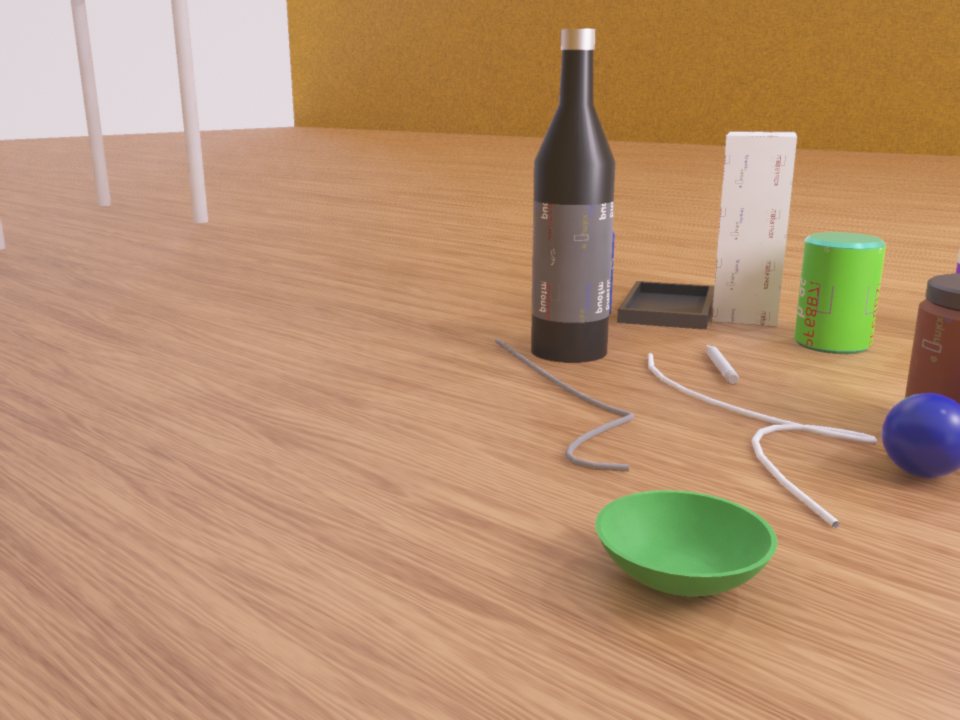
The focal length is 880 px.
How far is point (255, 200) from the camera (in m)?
2.019
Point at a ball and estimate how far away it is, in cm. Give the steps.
Location: (924, 435)
Edges: (920, 394), (920, 476)
Apparent size = 476 - 394 = 82 px
Real size ~ 5.4 cm
Depth = focal length * real size / apparent size = 880 * 5.4 / 82 = 58.0 cm
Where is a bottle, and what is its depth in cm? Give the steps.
Location: (573, 218)
Edges: (566, 362), (580, 29)
Apparent size = sqrt((580 - 566)**2 + (362 - 29)**2) = 333 px
Real size ~ 30.0 cm
Depth = focal length * real size / apparent size = 880 * 30.0 / 333 = 79.3 cm
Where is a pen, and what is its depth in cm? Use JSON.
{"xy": [722, 365], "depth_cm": 80.0}
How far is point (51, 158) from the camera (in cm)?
318.6
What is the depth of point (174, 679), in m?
0.394
